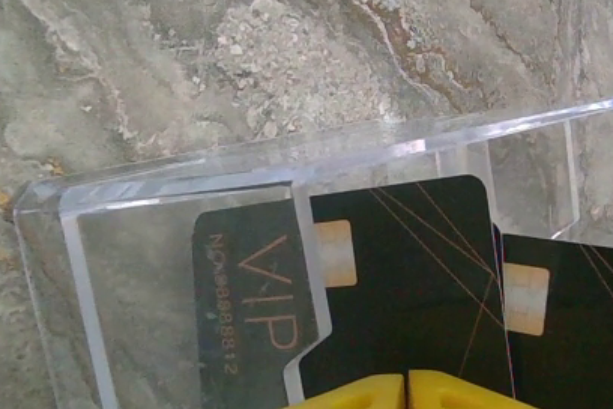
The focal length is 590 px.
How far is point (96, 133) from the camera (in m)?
0.102
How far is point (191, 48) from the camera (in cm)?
11.8
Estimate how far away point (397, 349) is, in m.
0.094
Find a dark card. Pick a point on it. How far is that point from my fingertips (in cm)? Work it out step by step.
Where the fingertips would meet: pixel (401, 403), depth ≈ 9.3 cm
Dark card: pixel (421, 307), depth ≈ 9.4 cm
Ahead = object depth - fingertip depth = 9.4 - 9.3 = 0.1 cm
Right of the fingertips ≈ 0.3 cm
Down from the fingertips ≈ -1.5 cm
Total distance = √(ahead² + right² + down²) = √(0.1² + 0.3² + (-1.5)²) = 1.5 cm
